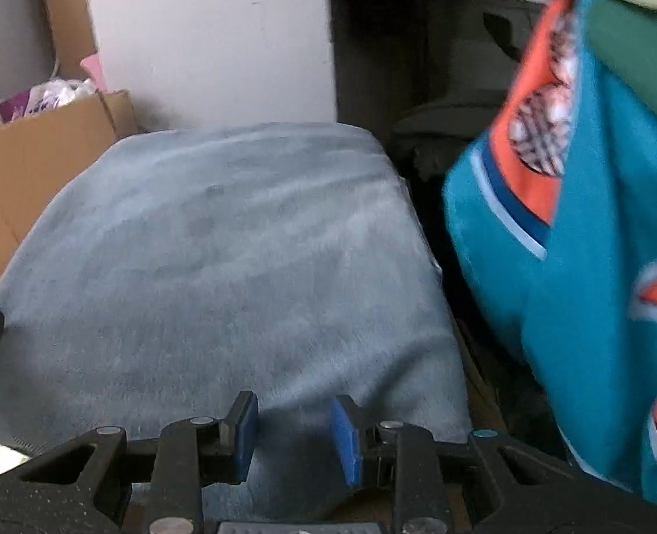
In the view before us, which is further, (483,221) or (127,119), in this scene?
(127,119)

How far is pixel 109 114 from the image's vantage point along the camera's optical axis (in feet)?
1.277

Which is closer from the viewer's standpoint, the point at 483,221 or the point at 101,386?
the point at 101,386

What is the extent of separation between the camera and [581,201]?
0.568ft

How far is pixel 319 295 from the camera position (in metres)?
0.214

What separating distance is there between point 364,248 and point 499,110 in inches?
7.96

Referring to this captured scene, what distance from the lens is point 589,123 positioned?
154 mm

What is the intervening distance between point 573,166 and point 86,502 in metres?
0.210

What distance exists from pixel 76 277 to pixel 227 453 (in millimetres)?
171

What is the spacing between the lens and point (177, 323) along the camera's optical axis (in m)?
0.192

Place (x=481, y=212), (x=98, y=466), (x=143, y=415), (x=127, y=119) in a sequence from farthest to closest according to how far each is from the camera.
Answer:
(x=127, y=119) → (x=481, y=212) → (x=143, y=415) → (x=98, y=466)

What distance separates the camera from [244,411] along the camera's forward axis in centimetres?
11.1

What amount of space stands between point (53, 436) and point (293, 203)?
19.6cm

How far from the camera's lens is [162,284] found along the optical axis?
211 mm

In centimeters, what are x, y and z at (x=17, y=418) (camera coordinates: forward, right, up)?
(15.3, -14.2, -6.7)

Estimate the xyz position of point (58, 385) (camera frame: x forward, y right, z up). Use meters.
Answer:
(0.162, -0.119, -0.051)

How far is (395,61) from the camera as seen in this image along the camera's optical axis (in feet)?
2.038

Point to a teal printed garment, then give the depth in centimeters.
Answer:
(586,256), 17.6 centimeters
